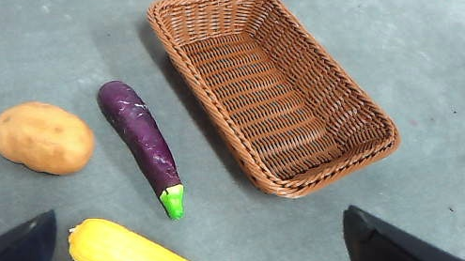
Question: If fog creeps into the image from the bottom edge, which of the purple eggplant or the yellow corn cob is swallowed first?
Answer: the yellow corn cob

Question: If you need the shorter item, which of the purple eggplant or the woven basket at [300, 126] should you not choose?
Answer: the woven basket

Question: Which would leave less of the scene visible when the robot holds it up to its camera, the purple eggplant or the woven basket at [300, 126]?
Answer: the woven basket

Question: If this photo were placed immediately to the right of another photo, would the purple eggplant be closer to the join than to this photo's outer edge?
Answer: yes

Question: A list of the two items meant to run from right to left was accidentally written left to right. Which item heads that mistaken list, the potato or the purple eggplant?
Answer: the potato

